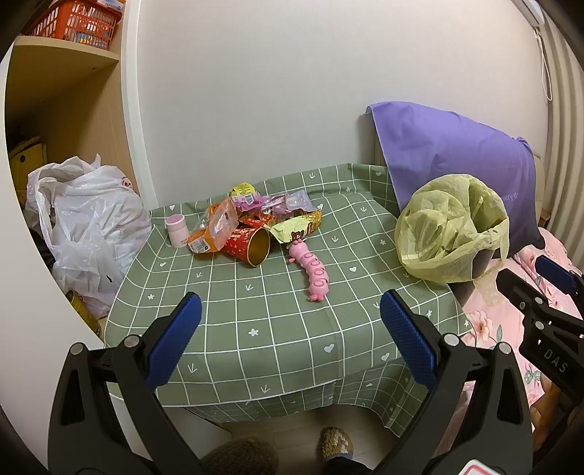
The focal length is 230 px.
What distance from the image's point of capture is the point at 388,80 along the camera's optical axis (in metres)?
0.464

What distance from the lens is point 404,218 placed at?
37.6 cm

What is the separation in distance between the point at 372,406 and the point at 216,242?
1.862 ft

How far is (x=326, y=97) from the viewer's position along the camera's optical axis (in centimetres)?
47.4

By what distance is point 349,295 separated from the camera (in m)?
0.349

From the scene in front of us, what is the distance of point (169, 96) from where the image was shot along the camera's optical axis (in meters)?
0.394

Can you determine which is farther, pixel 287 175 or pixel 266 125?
pixel 287 175

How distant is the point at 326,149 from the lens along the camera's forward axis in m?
0.547

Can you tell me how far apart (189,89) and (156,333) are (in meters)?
0.527

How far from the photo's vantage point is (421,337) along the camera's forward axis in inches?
2.73

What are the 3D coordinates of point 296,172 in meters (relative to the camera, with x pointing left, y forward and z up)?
(-0.020, 0.564, 0.164)

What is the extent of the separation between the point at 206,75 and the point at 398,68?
20.09 inches

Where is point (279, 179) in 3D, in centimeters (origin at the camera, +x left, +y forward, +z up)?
(2.5, 54.2, 14.0)

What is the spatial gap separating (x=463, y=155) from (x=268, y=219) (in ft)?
1.915

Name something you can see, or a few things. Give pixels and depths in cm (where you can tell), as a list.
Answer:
- green checked table (255, 322): 31.1 cm
- yellow-green trash bag (449, 230): 30.4 cm
- tipped red paper cup (252, 246): 41.2 cm
- orange basket (76, 22)
- full white plastic bag (91, 227)
- pink caterpillar toy (313, 272): 36.8 cm

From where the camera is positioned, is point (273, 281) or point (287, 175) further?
point (287, 175)

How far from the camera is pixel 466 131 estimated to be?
48.1 centimetres

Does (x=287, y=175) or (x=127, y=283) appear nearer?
(x=127, y=283)
